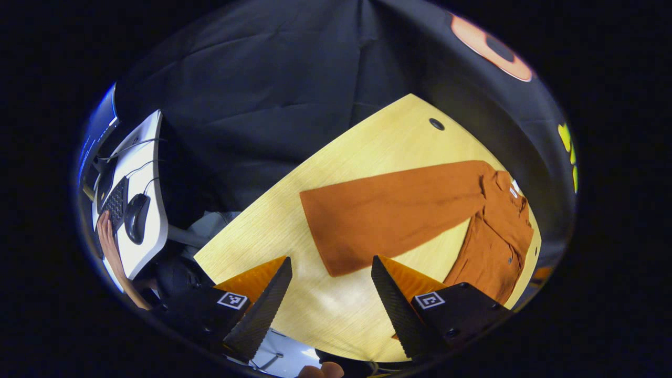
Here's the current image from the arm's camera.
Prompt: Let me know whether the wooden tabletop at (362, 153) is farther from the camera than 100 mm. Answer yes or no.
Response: yes

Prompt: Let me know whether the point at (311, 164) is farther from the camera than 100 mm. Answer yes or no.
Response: yes

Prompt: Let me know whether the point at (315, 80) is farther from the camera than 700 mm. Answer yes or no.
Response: no

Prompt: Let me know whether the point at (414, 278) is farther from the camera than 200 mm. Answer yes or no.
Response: no

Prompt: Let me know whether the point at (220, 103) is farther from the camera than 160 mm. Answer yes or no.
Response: yes

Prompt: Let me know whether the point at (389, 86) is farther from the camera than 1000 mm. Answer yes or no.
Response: no

